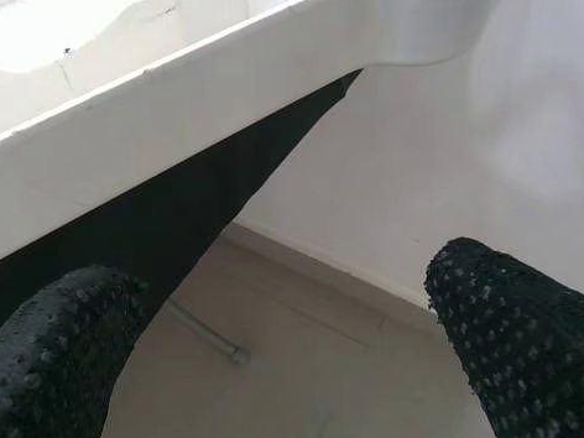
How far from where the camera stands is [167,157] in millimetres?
171

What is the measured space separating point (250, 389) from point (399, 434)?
0.256 metres

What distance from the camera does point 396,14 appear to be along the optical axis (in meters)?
0.190

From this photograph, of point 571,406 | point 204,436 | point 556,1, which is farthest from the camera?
point 204,436

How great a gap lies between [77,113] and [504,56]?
1.617 feet

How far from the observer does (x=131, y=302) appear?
0.093 meters

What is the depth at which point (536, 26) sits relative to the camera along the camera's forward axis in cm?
49.4

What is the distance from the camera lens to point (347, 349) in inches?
35.90

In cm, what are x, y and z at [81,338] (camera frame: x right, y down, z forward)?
(-3.1, 1.8, 7.2)

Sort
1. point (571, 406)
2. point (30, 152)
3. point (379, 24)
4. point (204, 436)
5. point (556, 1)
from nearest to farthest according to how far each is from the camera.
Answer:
point (571, 406)
point (30, 152)
point (379, 24)
point (556, 1)
point (204, 436)

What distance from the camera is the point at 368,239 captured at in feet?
2.665

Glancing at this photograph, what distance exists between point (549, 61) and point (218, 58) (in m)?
0.454

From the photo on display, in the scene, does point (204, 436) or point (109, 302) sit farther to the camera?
point (204, 436)

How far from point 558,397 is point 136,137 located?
0.132m

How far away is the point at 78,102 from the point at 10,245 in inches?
2.08

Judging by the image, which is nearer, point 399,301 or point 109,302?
point 109,302

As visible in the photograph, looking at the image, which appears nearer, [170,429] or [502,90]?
[502,90]

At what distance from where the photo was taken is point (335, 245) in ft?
2.844

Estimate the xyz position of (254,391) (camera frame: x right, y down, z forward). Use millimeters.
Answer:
(-66, 298, 861)

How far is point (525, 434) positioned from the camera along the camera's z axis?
0.075m

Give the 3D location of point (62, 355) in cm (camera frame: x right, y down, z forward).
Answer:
(-3.1, 1.8, 6.5)

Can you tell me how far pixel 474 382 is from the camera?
0.089 meters

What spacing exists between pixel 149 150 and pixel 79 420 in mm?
108
